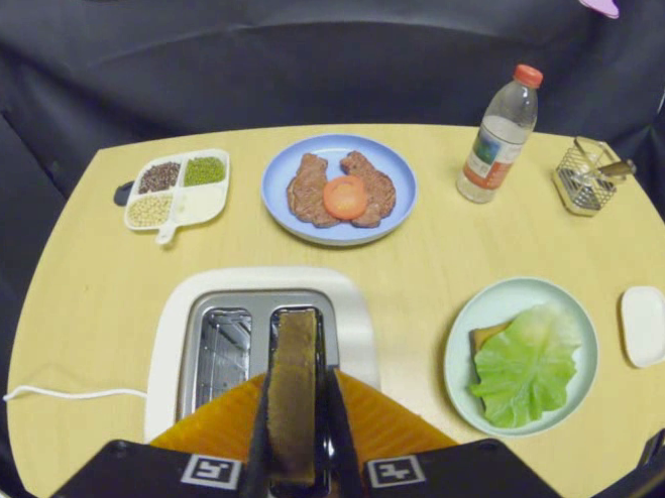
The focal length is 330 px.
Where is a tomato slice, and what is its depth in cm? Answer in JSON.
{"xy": [344, 196], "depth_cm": 40.7}
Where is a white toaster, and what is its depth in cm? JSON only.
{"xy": [174, 320], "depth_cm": 16.0}
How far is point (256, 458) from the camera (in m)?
0.069
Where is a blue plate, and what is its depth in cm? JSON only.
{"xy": [281, 167], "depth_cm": 45.8}
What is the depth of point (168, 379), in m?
0.139
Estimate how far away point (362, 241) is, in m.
0.370
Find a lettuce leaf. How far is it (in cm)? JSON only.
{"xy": [526, 367], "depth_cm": 23.9}
